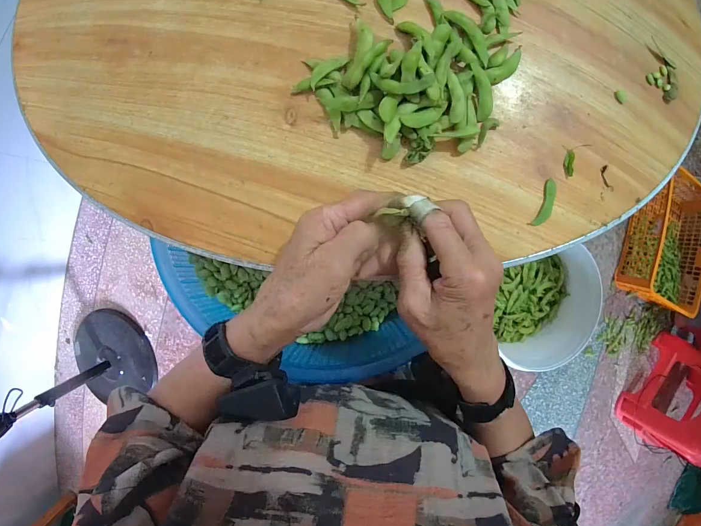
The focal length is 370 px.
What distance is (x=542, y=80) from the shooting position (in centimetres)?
30.0

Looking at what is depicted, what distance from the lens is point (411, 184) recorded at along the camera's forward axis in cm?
31.2

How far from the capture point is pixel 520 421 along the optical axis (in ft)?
1.04

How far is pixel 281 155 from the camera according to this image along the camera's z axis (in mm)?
313

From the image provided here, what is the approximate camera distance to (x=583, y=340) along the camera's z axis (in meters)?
0.72

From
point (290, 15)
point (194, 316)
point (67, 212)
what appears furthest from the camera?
point (67, 212)

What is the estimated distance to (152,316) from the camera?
3.668 feet

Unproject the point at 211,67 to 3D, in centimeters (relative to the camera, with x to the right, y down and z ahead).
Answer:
(-13.4, -19.3, 30.8)

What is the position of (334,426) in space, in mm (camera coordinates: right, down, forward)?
(-12, 136, 285)

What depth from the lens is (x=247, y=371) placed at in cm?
27.0

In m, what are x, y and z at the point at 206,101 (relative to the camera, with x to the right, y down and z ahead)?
(-0.137, -0.156, 0.311)

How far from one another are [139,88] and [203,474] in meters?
0.37

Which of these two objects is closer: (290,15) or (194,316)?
(290,15)

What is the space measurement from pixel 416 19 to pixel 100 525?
0.50m

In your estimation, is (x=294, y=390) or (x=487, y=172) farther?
(x=487, y=172)

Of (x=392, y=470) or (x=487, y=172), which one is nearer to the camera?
(x=392, y=470)

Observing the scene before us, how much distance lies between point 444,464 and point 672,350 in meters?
1.32

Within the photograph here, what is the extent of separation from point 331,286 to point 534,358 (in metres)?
0.69

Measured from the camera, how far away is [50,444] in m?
1.16

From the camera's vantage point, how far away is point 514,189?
312 millimetres

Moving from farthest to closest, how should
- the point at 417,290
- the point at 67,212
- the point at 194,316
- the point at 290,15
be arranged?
the point at 67,212 → the point at 194,316 → the point at 290,15 → the point at 417,290

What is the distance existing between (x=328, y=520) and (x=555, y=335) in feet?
2.66

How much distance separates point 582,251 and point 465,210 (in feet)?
2.00
